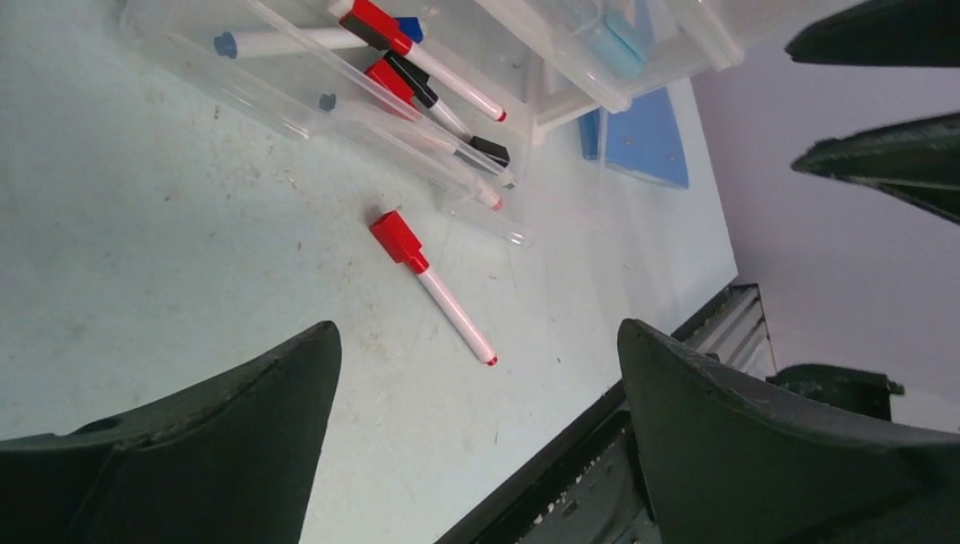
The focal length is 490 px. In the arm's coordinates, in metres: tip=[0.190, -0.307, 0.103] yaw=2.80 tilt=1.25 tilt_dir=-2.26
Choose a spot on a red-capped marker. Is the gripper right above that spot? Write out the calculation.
Red-capped marker: pixel (391, 231)
Going straight down, the gripper lands at: (322, 348)
Error right in the image ≈ 0.026 m
Error up in the image ≈ 0.057 m
Image right, in the arm's axes = (cos(yaw), sin(yaw)) = (cos(2.80), sin(2.80)) = (-0.942, 0.335)
Image up, in the arm's axes = (-sin(yaw), cos(yaw)) = (-0.335, -0.942)
Move = error right × image right + error up × image up = 0.026 × (-0.942, 0.335) + 0.057 × (-0.335, -0.942) = (-0.044, -0.045) m
New position = tip + move = (0.190, -0.307) + (-0.044, -0.045) = (0.146, -0.352) m
Distance to move = √((-0.044)² + (-0.045)²) = 0.063 m
Lined up (within 0.02 m)? 0.063 ≥ 0.02, so no
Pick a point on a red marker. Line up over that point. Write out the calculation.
Red marker: pixel (382, 28)
Going straight down, the gripper lands at: (322, 348)
Error right in the image ≈ 0.001 m
Error up in the image ≈ 0.145 m
Image right, in the arm's axes = (cos(yaw), sin(yaw)) = (cos(2.80), sin(2.80)) = (-0.942, 0.335)
Image up, in the arm's axes = (-sin(yaw), cos(yaw)) = (-0.335, -0.942)
Move = error right × image right + error up × image up = 0.001 × (-0.942, 0.335) + 0.145 × (-0.335, -0.942) = (-0.050, -0.136) m
New position = tip + move = (0.190, -0.307) + (-0.050, -0.136) = (0.140, -0.443) m
Distance to move = √((-0.050)² + (-0.136)²) = 0.145 m
Lined up to begin with (within 0.02 m)? 0.145 ≥ 0.02, so no
